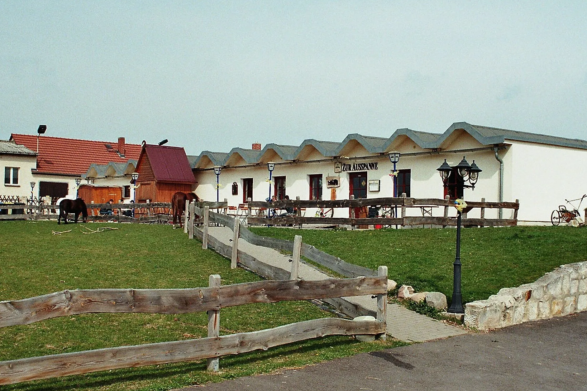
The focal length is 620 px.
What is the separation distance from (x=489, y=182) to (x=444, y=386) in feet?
58.2

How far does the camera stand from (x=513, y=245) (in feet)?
51.6

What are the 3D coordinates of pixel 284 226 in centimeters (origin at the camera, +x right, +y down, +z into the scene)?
(-37, 120, 2349)

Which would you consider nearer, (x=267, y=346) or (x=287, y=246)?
(x=267, y=346)

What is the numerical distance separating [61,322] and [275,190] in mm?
24790

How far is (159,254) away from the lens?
607 inches

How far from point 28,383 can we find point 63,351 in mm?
1244

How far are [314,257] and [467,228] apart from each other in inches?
435

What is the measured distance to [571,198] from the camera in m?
24.6

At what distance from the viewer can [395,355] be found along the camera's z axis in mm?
8142

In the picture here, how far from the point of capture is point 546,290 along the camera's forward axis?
1115 cm

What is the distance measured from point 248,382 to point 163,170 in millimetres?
31066

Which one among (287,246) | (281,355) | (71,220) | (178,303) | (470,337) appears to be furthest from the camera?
(71,220)

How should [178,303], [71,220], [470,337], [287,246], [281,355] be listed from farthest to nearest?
[71,220] → [287,246] → [470,337] → [281,355] → [178,303]

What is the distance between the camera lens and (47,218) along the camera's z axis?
3295 cm

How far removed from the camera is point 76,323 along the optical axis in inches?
343

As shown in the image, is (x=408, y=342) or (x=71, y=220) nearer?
(x=408, y=342)

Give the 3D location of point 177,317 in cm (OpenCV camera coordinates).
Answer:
(-181, 189, 948)

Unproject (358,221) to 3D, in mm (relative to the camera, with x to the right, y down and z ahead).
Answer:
(2143, 844, 20365)

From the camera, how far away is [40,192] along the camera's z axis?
46.2 m

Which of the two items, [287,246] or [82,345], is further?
[287,246]

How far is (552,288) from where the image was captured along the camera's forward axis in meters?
11.3

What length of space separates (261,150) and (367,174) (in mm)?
6731
